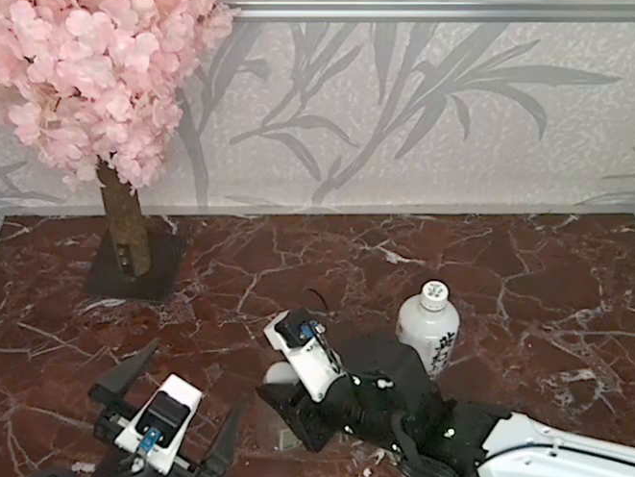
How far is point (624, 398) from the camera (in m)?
1.004
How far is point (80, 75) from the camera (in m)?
0.679
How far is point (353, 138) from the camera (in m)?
1.166
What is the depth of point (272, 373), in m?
0.793
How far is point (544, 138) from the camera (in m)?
1.167
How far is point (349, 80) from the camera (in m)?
1.084
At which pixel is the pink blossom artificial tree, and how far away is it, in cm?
(98, 29), 65.0 cm
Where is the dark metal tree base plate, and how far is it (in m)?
(107, 278), 1.136 m
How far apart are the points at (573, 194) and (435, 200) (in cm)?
24.7
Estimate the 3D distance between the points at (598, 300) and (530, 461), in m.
0.636
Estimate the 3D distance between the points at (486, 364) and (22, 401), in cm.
67.0
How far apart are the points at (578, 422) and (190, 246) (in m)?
0.655
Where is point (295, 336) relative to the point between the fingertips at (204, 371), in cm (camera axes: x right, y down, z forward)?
8.8, -3.3, 0.9
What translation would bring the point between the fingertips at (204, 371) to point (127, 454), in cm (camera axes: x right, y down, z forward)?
-5.7, 6.1, -7.4
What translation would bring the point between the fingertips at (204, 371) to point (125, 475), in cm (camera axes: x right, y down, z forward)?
-5.6, 7.6, -8.4
